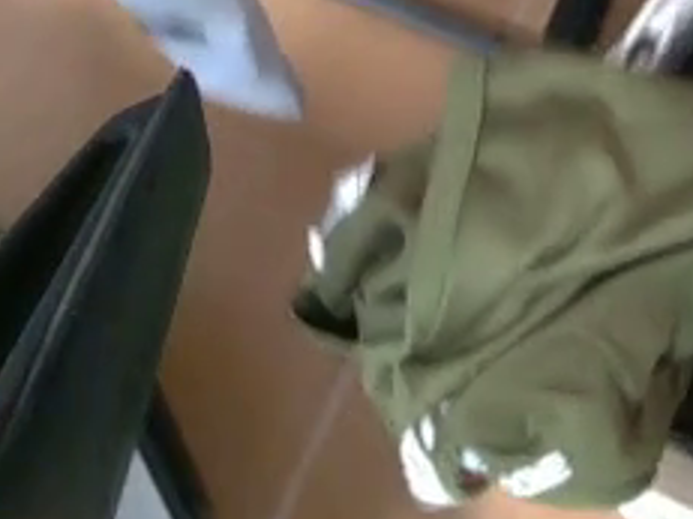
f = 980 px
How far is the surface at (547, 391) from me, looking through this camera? Roughly 26.8 centimetres.
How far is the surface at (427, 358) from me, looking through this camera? Roughly 28.8 centimetres.
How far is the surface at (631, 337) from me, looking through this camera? Roughly 27.5 centimetres.
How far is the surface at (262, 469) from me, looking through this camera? Roughly 74.1 centimetres.
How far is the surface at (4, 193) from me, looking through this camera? Roughly 76.9 centimetres.
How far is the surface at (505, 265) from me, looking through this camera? Roughly 26.6 centimetres.
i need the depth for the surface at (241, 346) Roughly 74.6 centimetres.
